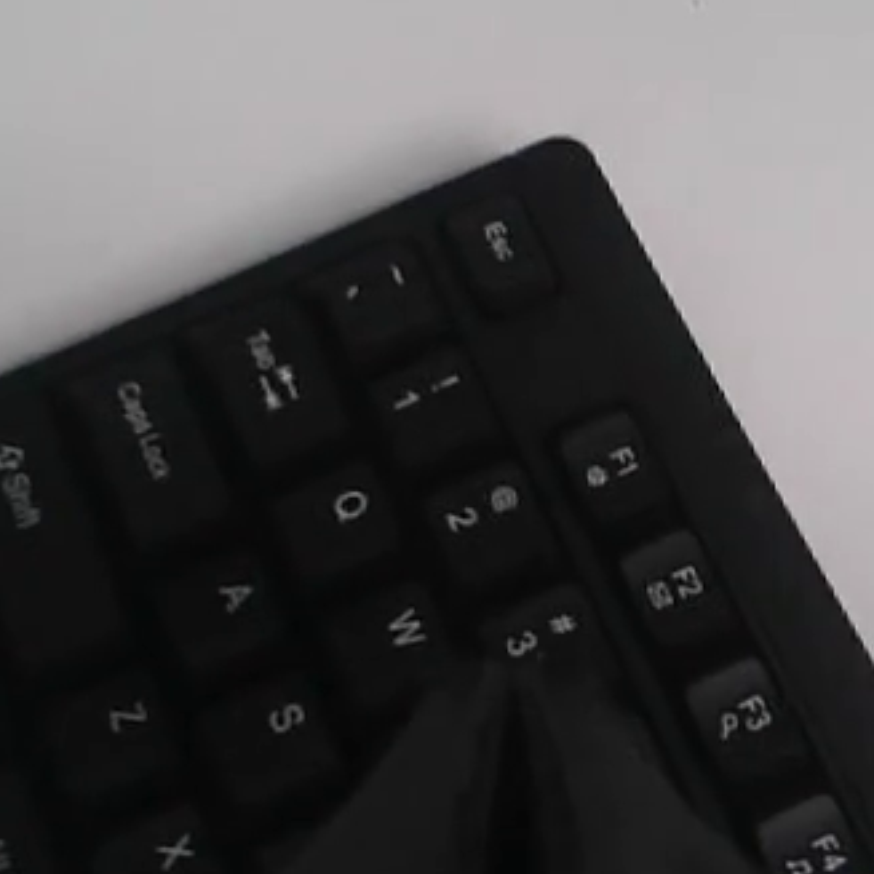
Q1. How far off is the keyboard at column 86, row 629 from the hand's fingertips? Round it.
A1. roughly 8 cm

